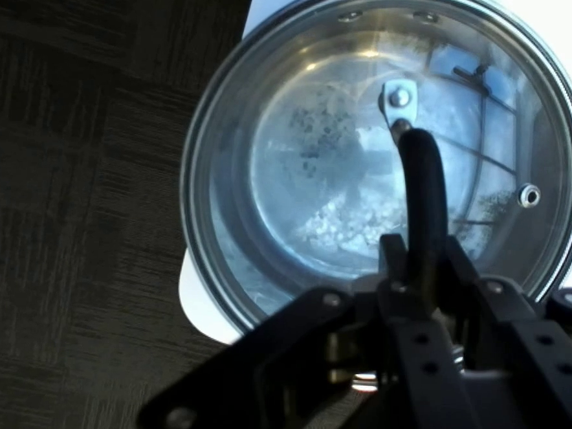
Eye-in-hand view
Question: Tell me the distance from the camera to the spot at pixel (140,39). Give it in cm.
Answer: The range from the camera to the spot at pixel (140,39) is 86.0 centimetres.

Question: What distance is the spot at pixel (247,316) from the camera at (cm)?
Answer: In this image, the depth of the spot at pixel (247,316) is roughly 20.8 centimetres.

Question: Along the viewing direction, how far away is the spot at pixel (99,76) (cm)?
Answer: The spot at pixel (99,76) has a depth from the camera of 87.6 centimetres.

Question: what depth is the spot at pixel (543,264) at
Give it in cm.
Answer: The estimated depth of the spot at pixel (543,264) from the camera is 20.5 centimetres.

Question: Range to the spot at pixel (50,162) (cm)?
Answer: The spot at pixel (50,162) sits 90.9 centimetres from the camera.

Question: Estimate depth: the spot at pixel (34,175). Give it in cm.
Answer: The spot at pixel (34,175) is at a depth of 91.5 centimetres.

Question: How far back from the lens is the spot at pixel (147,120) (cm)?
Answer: The spot at pixel (147,120) sits 89.0 centimetres from the camera.

